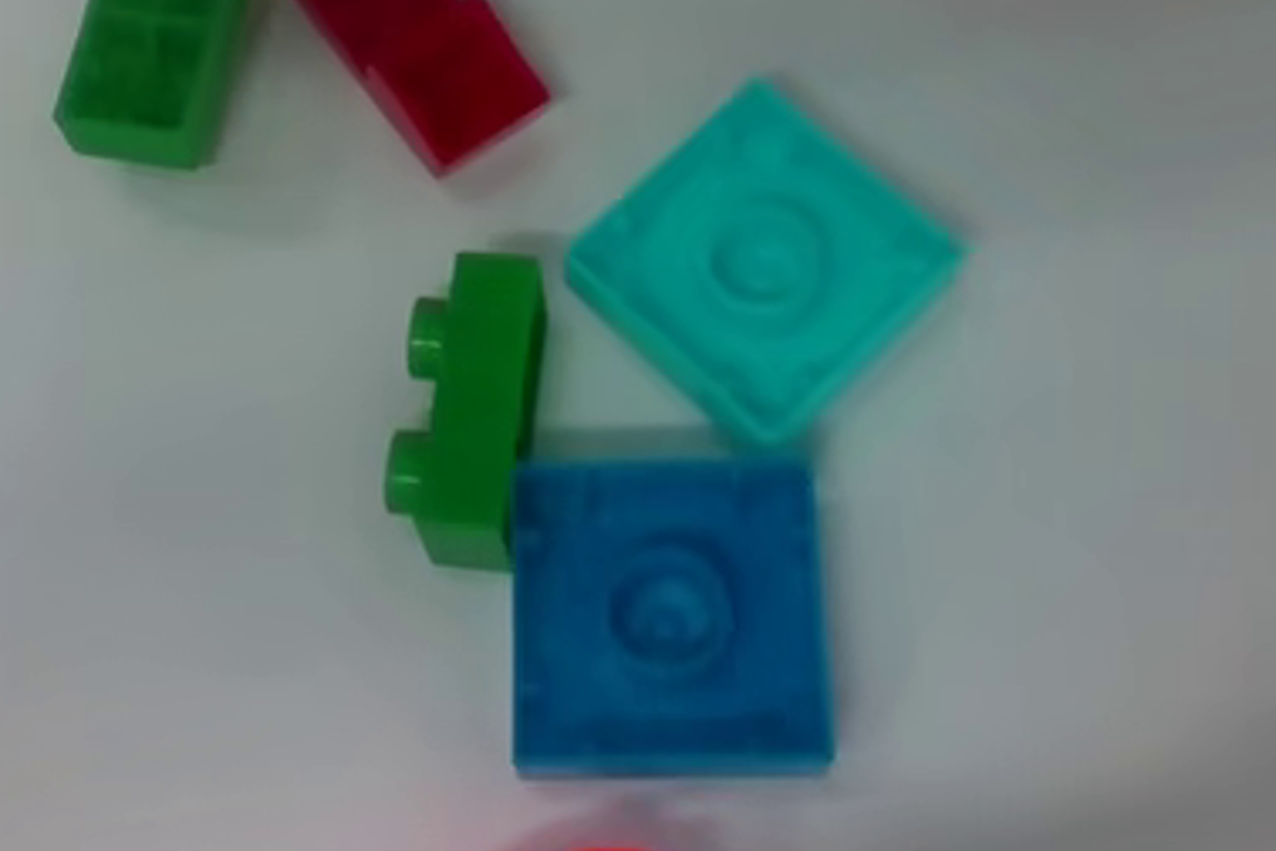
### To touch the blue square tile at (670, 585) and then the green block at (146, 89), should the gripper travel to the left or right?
Left

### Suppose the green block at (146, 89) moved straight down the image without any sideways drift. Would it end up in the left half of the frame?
Yes

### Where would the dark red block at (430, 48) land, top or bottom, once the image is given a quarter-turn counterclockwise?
Bottom

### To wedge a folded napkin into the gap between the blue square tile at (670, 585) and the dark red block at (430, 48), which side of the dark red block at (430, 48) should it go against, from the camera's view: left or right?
Right

